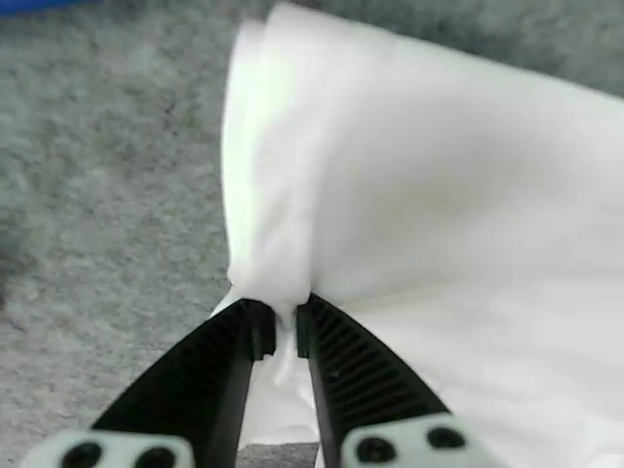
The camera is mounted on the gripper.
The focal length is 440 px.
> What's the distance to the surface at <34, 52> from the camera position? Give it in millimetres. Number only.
81
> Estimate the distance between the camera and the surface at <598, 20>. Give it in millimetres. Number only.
68
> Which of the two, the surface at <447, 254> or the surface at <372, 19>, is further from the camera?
surface at <447, 254>
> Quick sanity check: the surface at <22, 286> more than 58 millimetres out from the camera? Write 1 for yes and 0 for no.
1
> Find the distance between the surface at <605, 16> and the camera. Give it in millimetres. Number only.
67
